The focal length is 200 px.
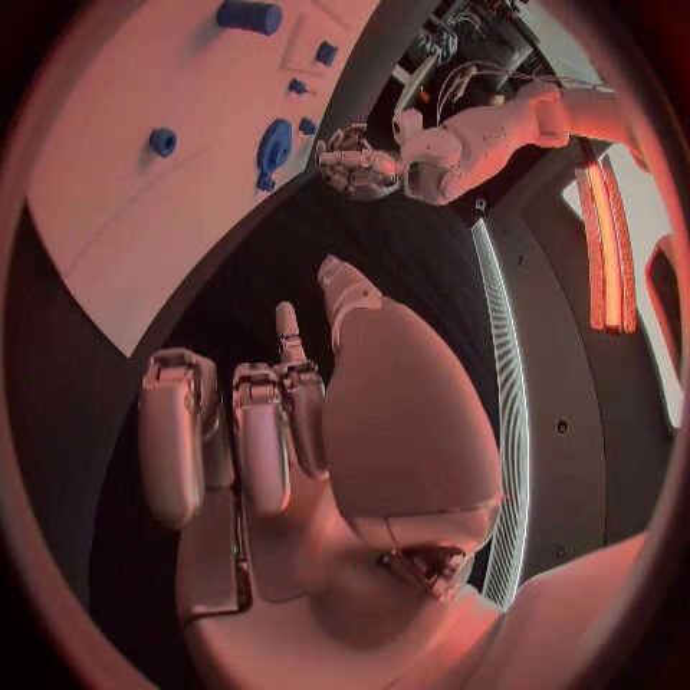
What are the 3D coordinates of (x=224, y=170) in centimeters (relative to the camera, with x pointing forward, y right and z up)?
(14.7, -11.6, 14.3)

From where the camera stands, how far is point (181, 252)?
0.504 feet

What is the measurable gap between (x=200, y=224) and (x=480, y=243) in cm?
269.9

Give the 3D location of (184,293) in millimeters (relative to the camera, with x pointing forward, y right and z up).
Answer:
(203, -200, 54)

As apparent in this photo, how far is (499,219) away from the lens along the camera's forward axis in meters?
1.644

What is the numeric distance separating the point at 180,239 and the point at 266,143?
0.129 m

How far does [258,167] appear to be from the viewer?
0.194 metres

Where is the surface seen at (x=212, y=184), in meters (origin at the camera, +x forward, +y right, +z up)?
(0.143, -0.125, 0.128)

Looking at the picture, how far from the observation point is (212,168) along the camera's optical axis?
0.129 meters

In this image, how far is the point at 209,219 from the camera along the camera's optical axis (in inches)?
6.72

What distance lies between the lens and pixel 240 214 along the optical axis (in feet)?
0.743

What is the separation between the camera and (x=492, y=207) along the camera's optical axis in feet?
5.913

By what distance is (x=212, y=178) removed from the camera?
13.8 centimetres

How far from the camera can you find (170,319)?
0.632ft
